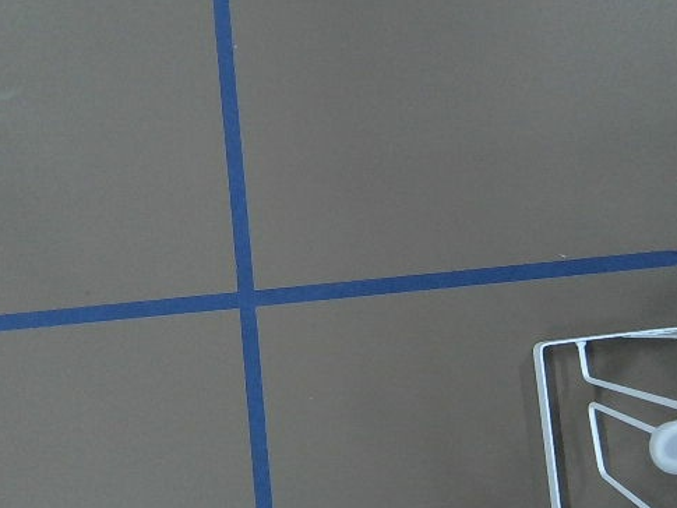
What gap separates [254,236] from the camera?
1.334 feet

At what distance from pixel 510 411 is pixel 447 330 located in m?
0.062

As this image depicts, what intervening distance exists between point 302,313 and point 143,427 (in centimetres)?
12.0

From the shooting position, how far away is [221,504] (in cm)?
39.0

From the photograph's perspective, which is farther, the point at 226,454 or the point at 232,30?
the point at 232,30

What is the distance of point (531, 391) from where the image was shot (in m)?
0.392

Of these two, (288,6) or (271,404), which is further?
(288,6)

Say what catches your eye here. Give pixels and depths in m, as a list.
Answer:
- cup holder [666,448]: 0.234 m

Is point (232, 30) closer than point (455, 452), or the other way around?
point (455, 452)

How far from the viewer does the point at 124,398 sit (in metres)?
0.398

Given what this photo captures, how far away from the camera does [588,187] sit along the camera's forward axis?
406 millimetres

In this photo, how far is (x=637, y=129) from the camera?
409 millimetres

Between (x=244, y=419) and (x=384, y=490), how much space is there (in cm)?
9.5

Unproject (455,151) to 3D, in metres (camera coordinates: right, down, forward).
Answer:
(0.074, -0.065, 0.410)

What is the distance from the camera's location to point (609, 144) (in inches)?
16.08

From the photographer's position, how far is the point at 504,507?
0.385 m

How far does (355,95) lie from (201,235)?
0.131 metres

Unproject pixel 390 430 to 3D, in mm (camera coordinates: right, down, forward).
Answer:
(32, 108, 392)
